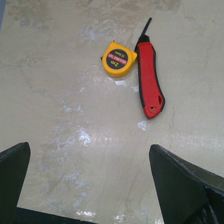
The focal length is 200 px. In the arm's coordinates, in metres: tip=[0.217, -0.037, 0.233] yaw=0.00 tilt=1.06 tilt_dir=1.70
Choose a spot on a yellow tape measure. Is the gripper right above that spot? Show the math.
Yellow tape measure: at (118, 59)
Spot straight below the gripper: (121, 153)
Gap right in the image: about 0.000 m
Gap up in the image: about 0.169 m
Image right, in the arm's axes = (cos(yaw), sin(yaw)) = (cos(0.00), sin(0.00)) = (1.000, 0.000)
Image up, in the arm's axes = (-sin(yaw), cos(yaw)) = (0.000, 1.000)
Move = gap right * image right + gap up * image up = 0.000 * (1.000, 0.000) + 0.169 * (0.000, 1.000) = (0.000, 0.169) m
New position = tip + move = (0.217, -0.037) + (0.000, 0.169) = (0.217, 0.132) m
Distance to move = sqrt(0.000^2 + 0.169^2) = 0.169 m
Lined up (within 0.02 m)? 0.169 >= 0.02, so no
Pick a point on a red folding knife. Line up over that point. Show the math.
Red folding knife: at (149, 80)
Spot straight below the gripper: (121, 153)
Gap right in the image: about 0.053 m
Gap up in the image: about 0.125 m
Image right, in the arm's axes = (cos(yaw), sin(yaw)) = (cos(0.00), sin(0.00)) = (1.000, 0.000)
Image up, in the arm's axes = (-sin(yaw), cos(yaw)) = (0.000, 1.000)
Move = gap right * image right + gap up * image up = 0.053 * (1.000, 0.000) + 0.125 * (0.000, 1.000) = (0.053, 0.125) m
New position = tip + move = (0.217, -0.037) + (0.053, 0.125) = (0.270, 0.088) m
Distance to move = sqrt(0.053^2 + 0.125^2) = 0.136 m
Lined up before the move (within 0.02 m)? 0.136 >= 0.02, so no
